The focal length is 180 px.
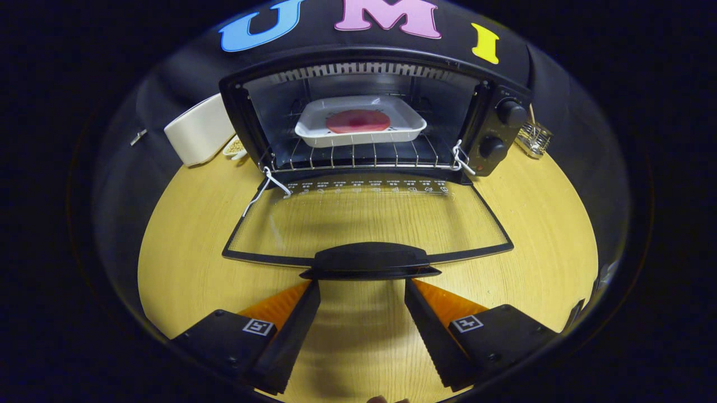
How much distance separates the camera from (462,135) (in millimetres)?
185

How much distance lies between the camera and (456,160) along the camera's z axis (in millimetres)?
181

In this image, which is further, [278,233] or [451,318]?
[278,233]

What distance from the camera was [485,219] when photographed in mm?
206

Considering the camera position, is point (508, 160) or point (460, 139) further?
point (508, 160)

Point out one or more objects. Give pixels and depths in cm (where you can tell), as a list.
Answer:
- small wire rack [535,139]
- black cloth wall [566,95]
- cream box [199,134]
- round wooden table [185,268]
- oven door [366,219]: 21.4 cm

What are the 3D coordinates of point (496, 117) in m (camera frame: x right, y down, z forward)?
(0.157, -0.123, 0.146)

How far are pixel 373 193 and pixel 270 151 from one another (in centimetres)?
14.7

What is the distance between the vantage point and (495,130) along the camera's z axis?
0.534 ft

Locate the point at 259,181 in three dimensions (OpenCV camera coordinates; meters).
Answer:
(-0.169, -0.051, 0.263)

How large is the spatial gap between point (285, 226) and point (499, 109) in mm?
301

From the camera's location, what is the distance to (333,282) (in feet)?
0.549

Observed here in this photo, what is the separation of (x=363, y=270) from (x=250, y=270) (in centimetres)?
14.3

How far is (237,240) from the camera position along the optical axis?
0.631 ft

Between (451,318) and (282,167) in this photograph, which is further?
(282,167)

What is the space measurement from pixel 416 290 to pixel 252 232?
0.203m

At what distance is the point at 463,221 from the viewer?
0.206 metres

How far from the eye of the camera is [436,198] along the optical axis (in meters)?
0.230
